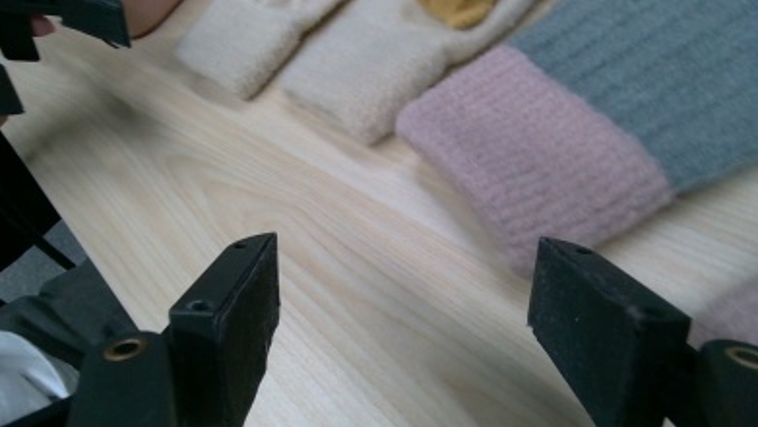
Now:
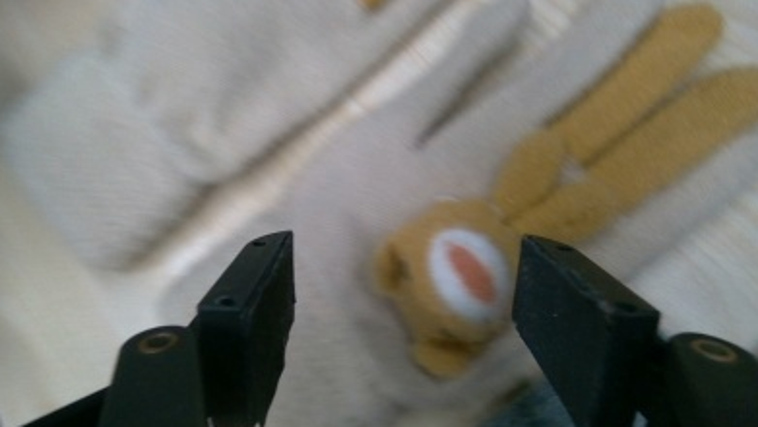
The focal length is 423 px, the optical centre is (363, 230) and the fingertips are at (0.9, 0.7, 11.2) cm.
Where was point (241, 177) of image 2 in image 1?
[322, 20]
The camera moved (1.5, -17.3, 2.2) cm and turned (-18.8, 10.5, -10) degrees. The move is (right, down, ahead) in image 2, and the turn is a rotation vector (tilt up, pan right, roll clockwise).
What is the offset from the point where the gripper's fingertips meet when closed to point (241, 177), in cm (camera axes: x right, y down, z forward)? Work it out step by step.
In image 1: (322, 20)
Lens distortion: small
Without the rotation = (322, 20) rotated by (18.8, -10.5, 10) degrees = (282, -221)
Disparity in y = -221 - 177 = -398 px
Pixels from centre = -221 - 230 = -451 px
Depth = (focal length * move down - pixels from centre * move ahead) / disparity = (423 * (-17.3) - (-451) * 2.2) / (-398) = (-7317.9 - (-992.2)) / (-398) = -6325.7 / (-398) = 15.9 cm
Right of the camera = (x - centre x) * depth / focal length = (241 - 363) * 15.9 / 423 = -4.6 cm
Down from the camera = (y - centre y) * depth / focal length = (177 - 230) * 15.9 / 423 = -2.0 cm
Offset = (right, down, depth) - fingertips = (-4.6, -2.0, 15.9) - (0.9, 0.7, 11.2) = (-5.5, -2.7, 4.7) cm
Would the fingertips close on that exact spot? no
